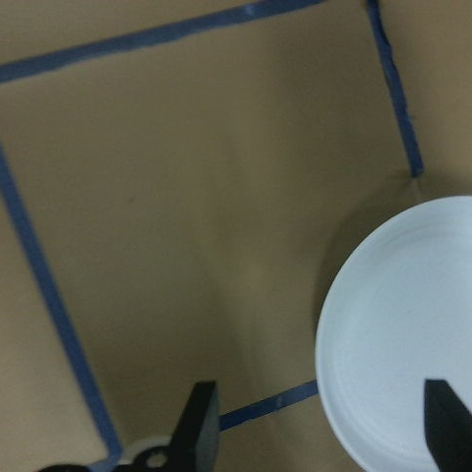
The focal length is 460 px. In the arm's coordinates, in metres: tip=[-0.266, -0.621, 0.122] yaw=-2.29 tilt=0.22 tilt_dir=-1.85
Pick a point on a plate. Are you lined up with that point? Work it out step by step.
Plate: pixel (464, 290)
Spot straight below the gripper: (261, 323)
Error right in the picture ≈ 0.140 m
Error up in the picture ≈ 0.016 m
Picture right, in the arm's axes = (cos(yaw), sin(yaw)) = (cos(-2.29), sin(-2.29)) = (-0.659, -0.752)
Picture up, in the arm's axes = (-sin(yaw), cos(yaw)) = (0.752, -0.659)
Move = error right × picture right + error up × picture up = 0.140 × (-0.659, -0.752) + 0.016 × (0.752, -0.659) = (-0.080, -0.116) m
New position = tip + move = (-0.266, -0.621) + (-0.080, -0.116) = (-0.346, -0.737) m
Distance to move = √((-0.080)² + (-0.116)²) = 0.141 m
Lined up (within 0.02 m)? 0.141 ≥ 0.02, so no
